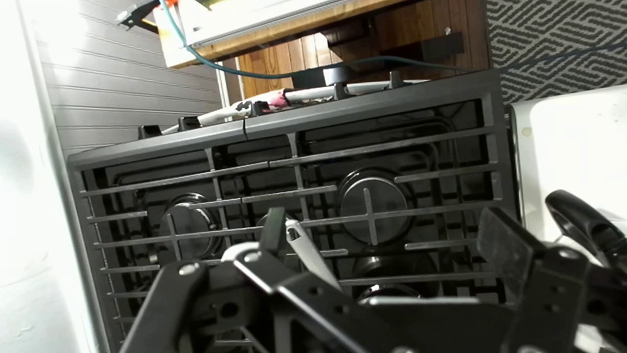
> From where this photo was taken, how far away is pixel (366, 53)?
100.1cm
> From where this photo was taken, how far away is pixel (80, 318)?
71.6cm
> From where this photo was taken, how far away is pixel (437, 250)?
54.7cm
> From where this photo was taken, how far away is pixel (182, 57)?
62.5cm
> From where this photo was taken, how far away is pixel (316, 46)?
131.4cm
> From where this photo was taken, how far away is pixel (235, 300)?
11.4cm
